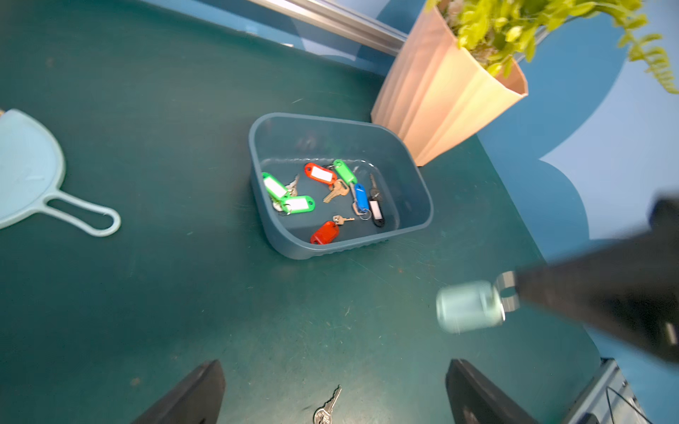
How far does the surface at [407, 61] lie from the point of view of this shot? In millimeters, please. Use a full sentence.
Judging by eye, the surface at [407, 61] is 349 mm from the camera.
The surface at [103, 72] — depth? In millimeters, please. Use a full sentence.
Relative to the camera, the surface at [103, 72] sits at a depth of 266 mm.
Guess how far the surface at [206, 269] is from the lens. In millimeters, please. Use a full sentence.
The z-distance from the camera to the surface at [206, 269] is 236 mm.
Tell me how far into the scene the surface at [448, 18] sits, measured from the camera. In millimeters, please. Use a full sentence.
The range from the camera to the surface at [448, 18] is 316 mm.
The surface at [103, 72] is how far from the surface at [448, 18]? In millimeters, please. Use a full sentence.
The distance from the surface at [448, 18] to the surface at [103, 72] is 424 mm.
